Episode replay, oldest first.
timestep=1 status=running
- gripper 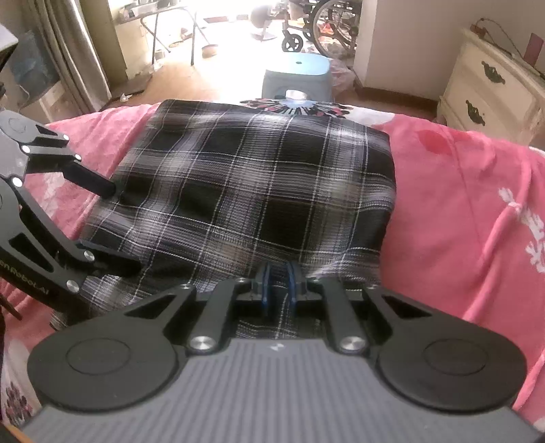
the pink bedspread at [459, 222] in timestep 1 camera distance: 19.4 centimeters.
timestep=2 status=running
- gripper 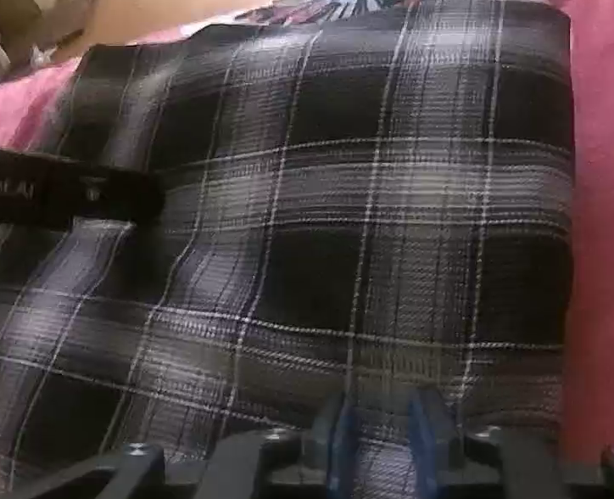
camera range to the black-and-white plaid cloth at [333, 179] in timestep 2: 18.2 centimeters.
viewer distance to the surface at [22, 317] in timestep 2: 21.5 centimeters.
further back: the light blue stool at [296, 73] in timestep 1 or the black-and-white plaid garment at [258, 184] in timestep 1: The light blue stool.
